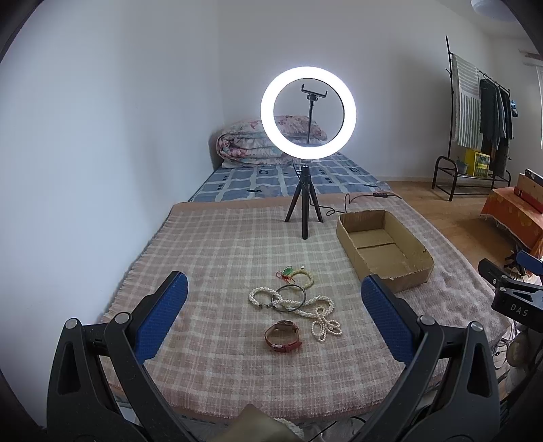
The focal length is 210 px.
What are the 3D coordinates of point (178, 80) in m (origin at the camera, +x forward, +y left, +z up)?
(0.755, 0.439, 0.625)

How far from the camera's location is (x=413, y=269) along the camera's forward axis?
410 mm

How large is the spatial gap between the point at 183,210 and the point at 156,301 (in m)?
0.766

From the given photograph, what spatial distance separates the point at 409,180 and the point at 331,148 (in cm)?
197.0

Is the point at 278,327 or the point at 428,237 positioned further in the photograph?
the point at 428,237

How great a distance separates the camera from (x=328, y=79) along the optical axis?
0.447 metres

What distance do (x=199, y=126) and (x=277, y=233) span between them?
33.94 inches

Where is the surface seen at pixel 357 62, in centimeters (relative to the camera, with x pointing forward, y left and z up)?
(143.1, -77.9, 140.5)

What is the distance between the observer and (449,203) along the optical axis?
1.430 meters

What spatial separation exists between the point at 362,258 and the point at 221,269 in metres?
0.323

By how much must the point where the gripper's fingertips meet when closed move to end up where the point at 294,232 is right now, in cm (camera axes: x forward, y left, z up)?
(49.4, -6.6, -1.6)

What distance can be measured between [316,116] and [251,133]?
756mm

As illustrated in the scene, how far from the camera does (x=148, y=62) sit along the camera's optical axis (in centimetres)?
49.3

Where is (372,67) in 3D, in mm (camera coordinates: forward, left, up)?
(1442, -936, 1380)

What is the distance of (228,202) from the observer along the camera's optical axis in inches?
32.70

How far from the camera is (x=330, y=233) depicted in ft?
1.994

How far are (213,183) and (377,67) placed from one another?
71.61 inches

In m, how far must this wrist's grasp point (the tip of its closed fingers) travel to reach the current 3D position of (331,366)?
0.263

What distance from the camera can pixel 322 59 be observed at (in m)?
1.445

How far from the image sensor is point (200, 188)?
110.4cm

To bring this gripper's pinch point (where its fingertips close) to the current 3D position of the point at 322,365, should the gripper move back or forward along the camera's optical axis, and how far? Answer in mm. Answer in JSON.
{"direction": "forward", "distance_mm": 135}

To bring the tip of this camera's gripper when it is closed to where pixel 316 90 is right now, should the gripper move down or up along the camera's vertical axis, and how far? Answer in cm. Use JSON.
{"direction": "up", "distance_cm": 36.2}

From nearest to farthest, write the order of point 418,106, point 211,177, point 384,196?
point 384,196
point 211,177
point 418,106

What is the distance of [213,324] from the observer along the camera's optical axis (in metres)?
0.349

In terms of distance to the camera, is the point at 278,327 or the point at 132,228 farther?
the point at 132,228

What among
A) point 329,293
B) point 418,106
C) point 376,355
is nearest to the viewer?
point 376,355

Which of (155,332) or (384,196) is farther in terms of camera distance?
(384,196)
